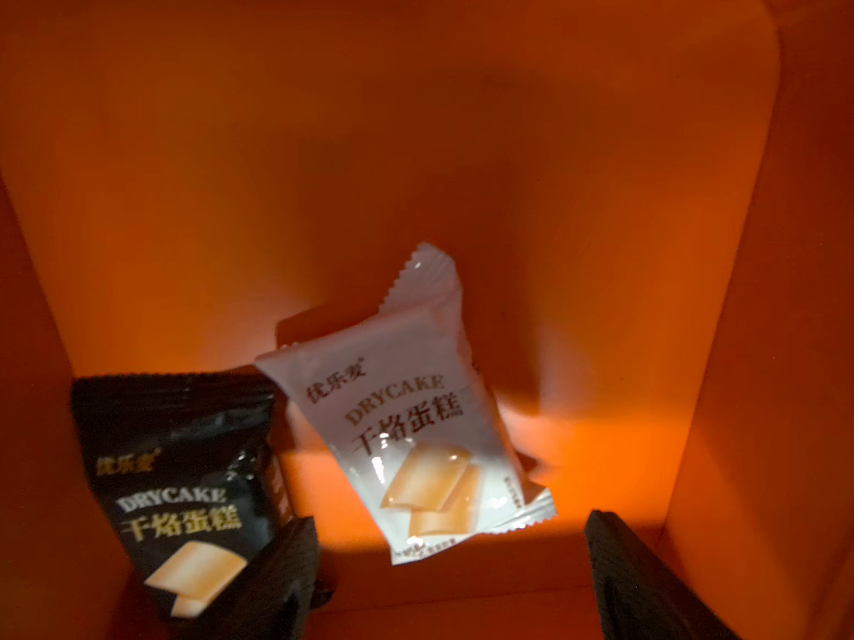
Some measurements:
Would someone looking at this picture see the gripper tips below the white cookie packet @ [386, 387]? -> Yes.
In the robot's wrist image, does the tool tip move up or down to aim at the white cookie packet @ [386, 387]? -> Up.
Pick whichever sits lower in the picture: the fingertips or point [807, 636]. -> Point [807, 636].
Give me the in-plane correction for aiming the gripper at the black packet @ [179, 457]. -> Left by 7.1 cm; up by 1.6 cm.
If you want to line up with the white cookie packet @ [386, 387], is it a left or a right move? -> Left.
